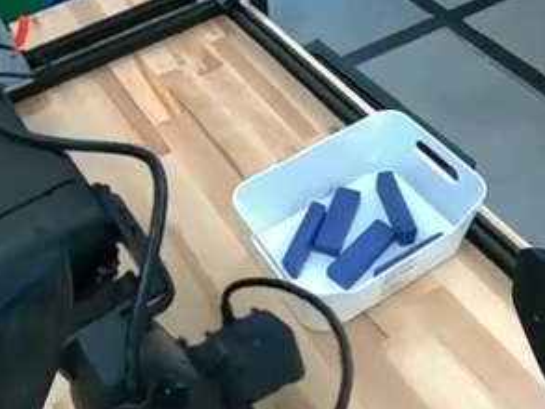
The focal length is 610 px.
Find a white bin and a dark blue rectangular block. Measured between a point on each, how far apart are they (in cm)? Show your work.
White bin: pixel (374, 145), depth ~ 60.6 cm
Dark blue rectangular block: pixel (346, 201), depth ~ 60.0 cm
Difference in the image plane ~ 6.3 cm
Depth difference = 60.6 - 60.0 = 0.6 cm
Straight-line distance = sqrt(difference in the image plane**2 + depth difference**2) = sqrt(6.3**2 + 0.6**2) = 6.3 cm
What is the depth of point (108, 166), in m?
0.694
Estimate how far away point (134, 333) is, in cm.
26.6
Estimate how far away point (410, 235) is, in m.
0.565
